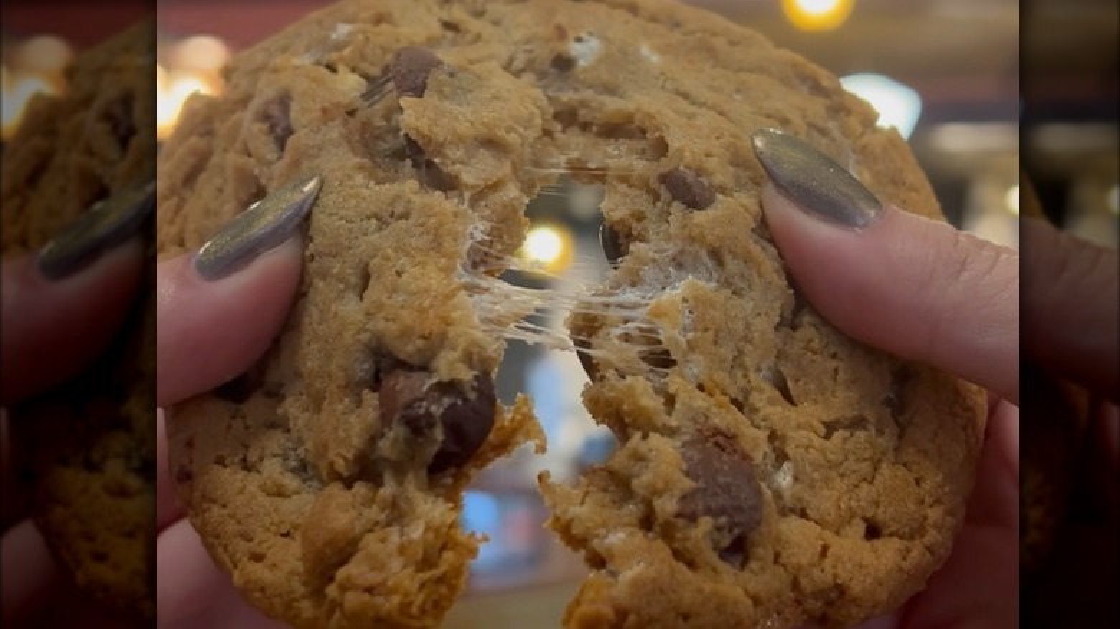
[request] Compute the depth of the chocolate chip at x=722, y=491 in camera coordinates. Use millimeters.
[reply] 194 millimeters
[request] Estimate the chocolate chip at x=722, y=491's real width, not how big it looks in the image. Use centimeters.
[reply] 1.0 centimeters
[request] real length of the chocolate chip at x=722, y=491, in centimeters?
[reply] 1.6 centimeters
